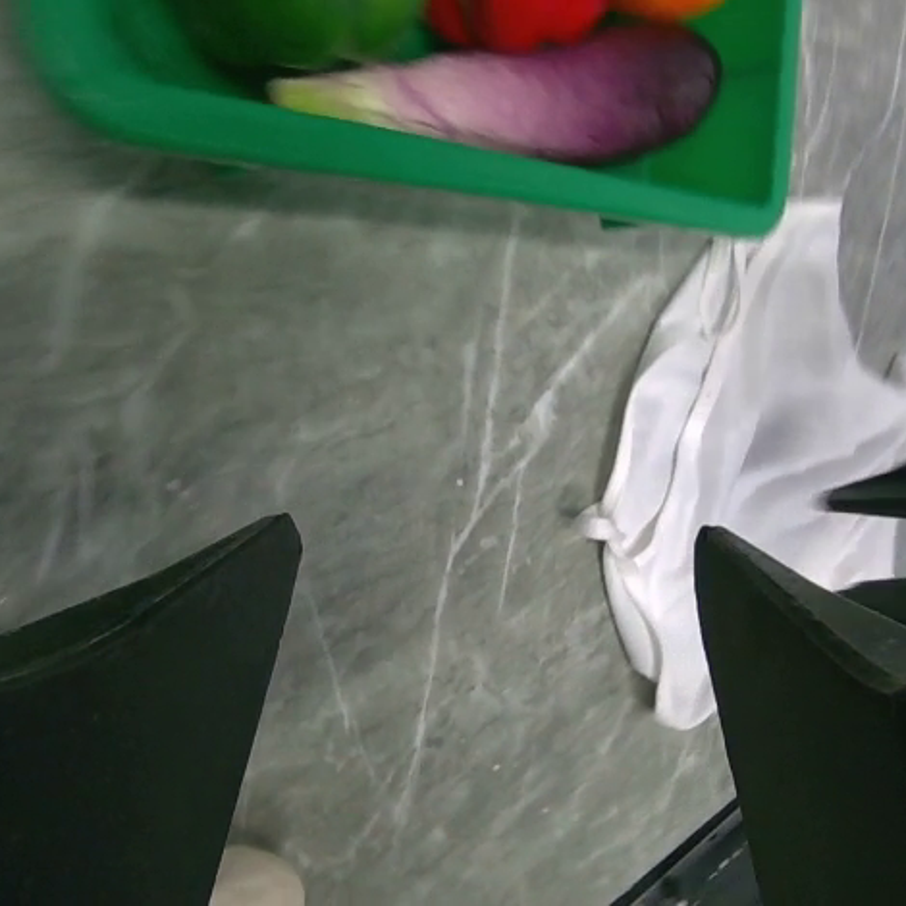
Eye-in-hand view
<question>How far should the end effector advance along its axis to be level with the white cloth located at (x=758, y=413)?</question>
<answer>18.5 cm.</answer>
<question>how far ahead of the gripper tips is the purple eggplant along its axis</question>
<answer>16.0 cm.</answer>
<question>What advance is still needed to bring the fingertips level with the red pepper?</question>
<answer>15.0 cm.</answer>
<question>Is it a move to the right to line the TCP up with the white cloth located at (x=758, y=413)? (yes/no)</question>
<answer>Yes.</answer>
